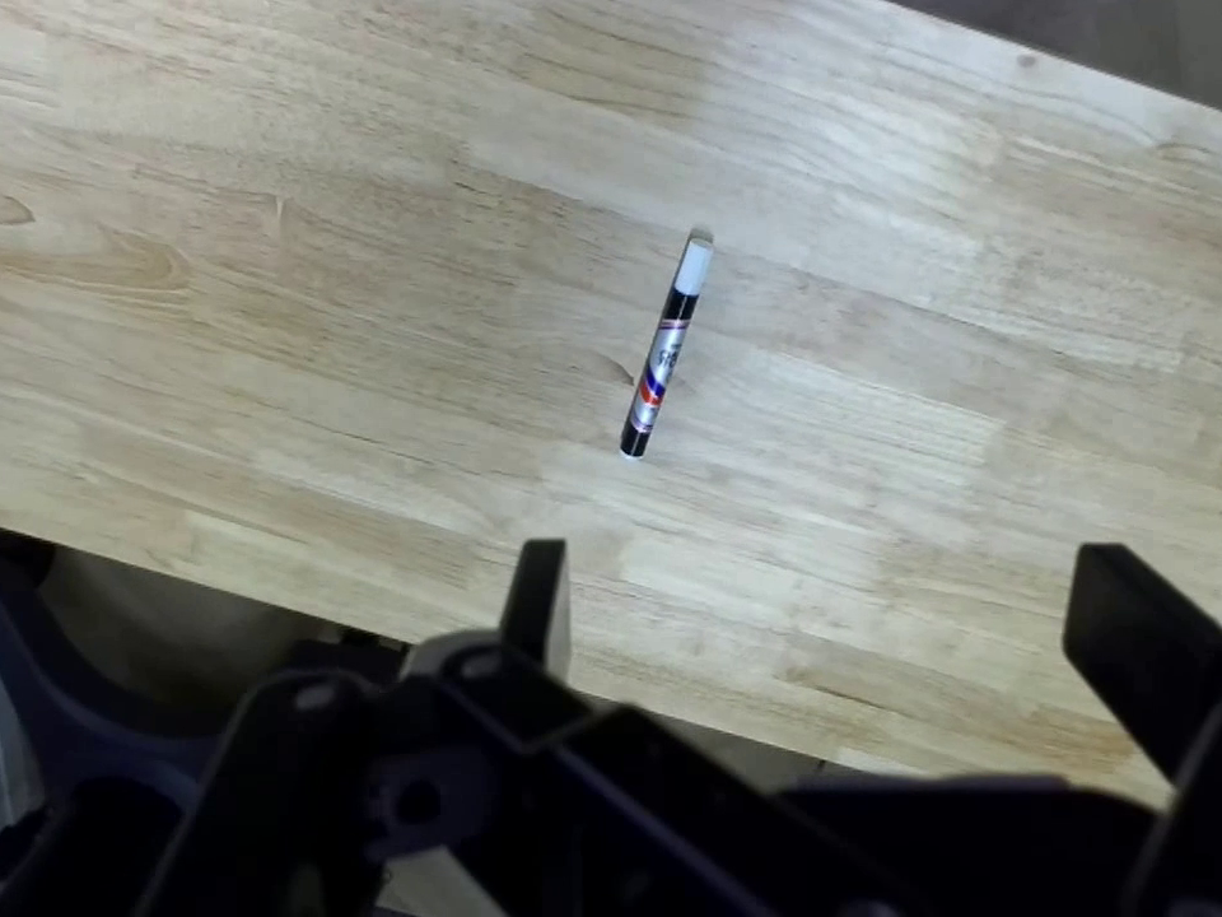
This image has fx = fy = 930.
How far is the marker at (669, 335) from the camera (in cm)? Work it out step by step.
Actual span ≈ 14.7 cm
Opposite edges: (629, 456), (706, 230)
Span in pixels = √((706 - 629)² + (456 - 230)²) = 239 px
Distance = focal length × actual span / span in pixels = 930 × 14.7 / 239 = 57.2 cm
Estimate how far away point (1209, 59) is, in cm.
104.1
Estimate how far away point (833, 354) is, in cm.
54.8
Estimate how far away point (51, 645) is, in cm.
143.4
